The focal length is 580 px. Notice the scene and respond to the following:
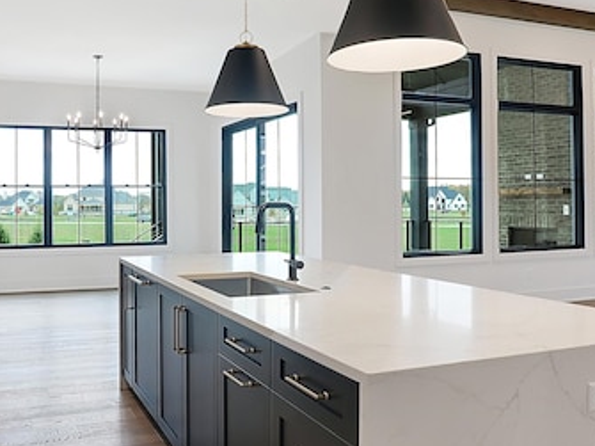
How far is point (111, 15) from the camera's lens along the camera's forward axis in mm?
5232

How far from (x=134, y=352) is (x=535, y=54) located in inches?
242

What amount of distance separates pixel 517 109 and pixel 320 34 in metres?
2.68

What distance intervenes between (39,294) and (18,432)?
16.3 feet

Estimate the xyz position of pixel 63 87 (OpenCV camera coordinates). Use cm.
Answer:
(-341, -197, 791)

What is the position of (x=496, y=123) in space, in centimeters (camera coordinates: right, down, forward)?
(222, -115, 715)

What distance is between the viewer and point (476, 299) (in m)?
2.33

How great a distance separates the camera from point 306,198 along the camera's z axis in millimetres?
6503

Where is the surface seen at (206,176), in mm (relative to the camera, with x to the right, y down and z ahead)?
(-1449, -729, 8967)

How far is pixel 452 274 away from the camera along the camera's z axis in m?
6.90

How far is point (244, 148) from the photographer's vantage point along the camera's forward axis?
843cm

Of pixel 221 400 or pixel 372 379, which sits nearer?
pixel 372 379

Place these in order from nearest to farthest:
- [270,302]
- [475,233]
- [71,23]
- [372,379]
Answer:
[372,379] < [270,302] < [71,23] < [475,233]

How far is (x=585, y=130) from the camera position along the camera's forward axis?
307 inches

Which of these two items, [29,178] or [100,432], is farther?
[29,178]

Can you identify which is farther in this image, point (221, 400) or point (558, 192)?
point (558, 192)

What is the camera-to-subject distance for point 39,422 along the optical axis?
3108mm

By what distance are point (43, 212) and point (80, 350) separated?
3935mm

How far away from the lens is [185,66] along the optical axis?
289 inches

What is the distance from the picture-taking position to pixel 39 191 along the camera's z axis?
7836 millimetres

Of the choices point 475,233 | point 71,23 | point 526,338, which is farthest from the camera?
point 475,233

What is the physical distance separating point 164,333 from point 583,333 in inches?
70.1

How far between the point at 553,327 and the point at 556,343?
0.65ft
